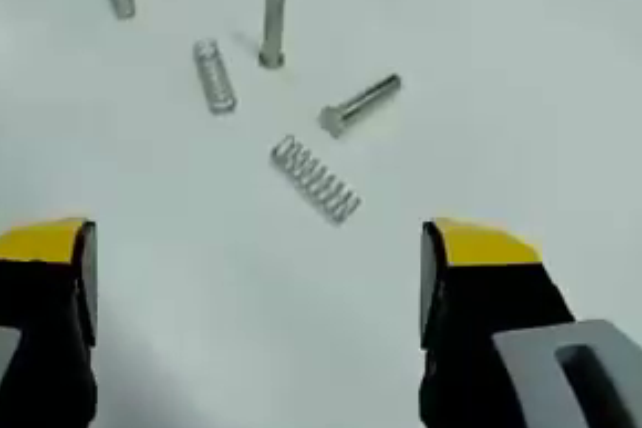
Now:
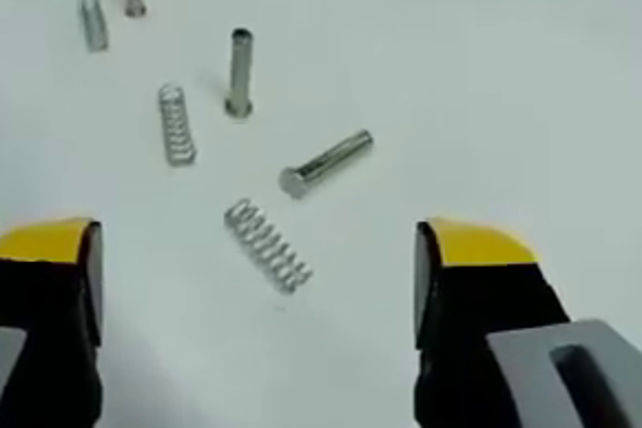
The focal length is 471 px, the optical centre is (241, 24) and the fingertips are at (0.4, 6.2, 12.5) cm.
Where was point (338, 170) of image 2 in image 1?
[373, 109]
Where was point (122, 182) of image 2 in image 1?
[162, 136]
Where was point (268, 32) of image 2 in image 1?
out of view
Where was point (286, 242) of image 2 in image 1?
[332, 174]
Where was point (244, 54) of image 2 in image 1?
[278, 5]
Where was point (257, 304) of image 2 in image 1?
[295, 251]
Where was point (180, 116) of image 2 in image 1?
[217, 69]
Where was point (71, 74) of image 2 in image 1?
[101, 41]
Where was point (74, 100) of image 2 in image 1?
[108, 63]
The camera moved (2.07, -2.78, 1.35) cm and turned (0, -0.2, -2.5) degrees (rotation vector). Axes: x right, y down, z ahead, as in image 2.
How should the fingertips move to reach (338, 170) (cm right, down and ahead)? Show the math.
Match in image 1: (373, 109)
Lens distortion: small
With the camera's turn undone = (373, 109) rotated by (0, 0.2, 2.5) degrees = (371, 115)
Parallax in y = 115 - 170 = -55 px
Pixels from centre = 115 - 24 = 91 px
Depth = (focal length · move down - pixels from centre · move ahead) / parallax = (471 · (-2.78) - 91 · 1.35) / (-55) = (-1309.38 - 122.85) / (-55) = -1432.23 / (-55) = 26.0 cm
Right of the camera ≈ 5.6 cm
Down from the camera ≈ 8.5 cm
Offset = (right, down, depth) - fingertips = (5.6, 8.5, 26.0) - (0.4, 6.2, 12.5) = (5.2, 2.3, 13.5) cm
Between the fingers? no
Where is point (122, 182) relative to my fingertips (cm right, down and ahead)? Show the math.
Match in image 1: (162, 136)
Lens distortion: too large to triangulate
Depth ≈ 24.3 cm
Right of the camera ≈ -6.5 cm
Down from the camera ≈ 8.7 cm
Offset = (right, down, depth) - fingertips = (-6.5, 8.7, 24.3) - (0.4, 6.2, 12.5) = (-6.9, 2.5, 11.8) cm
Between the fingers? no
